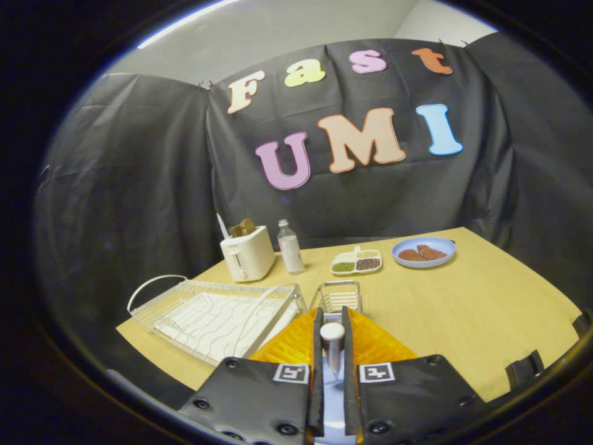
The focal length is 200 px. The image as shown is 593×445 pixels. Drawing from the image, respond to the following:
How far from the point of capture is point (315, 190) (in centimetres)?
99.9

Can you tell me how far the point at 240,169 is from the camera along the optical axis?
115.8 centimetres

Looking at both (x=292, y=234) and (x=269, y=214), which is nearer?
(x=292, y=234)

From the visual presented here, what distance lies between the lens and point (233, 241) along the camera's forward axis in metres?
0.666

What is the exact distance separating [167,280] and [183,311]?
0.499m

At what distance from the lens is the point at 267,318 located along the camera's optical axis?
0.430 m

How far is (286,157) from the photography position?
102.9 cm

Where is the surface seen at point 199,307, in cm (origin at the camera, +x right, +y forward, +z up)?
(-32.1, 53.7, -29.6)

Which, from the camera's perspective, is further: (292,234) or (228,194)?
(228,194)

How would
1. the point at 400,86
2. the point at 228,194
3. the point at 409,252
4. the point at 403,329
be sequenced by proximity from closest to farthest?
the point at 403,329 < the point at 409,252 < the point at 400,86 < the point at 228,194

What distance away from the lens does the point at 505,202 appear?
573 mm

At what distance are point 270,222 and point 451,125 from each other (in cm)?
114.2

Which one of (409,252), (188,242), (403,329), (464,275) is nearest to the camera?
(403,329)

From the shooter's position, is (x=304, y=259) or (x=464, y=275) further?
(x=304, y=259)

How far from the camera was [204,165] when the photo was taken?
1216 millimetres

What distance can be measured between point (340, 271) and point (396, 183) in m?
0.559

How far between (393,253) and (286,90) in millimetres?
1144

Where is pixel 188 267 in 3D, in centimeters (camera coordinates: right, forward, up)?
(-62.5, 101.1, -27.5)

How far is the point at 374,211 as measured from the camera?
35.56 inches

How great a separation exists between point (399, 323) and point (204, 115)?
1.717 meters

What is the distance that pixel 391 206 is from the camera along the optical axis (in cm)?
86.7

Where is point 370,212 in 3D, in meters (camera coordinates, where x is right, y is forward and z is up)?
(0.346, 0.912, 0.058)

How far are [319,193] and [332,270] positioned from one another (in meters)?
0.515
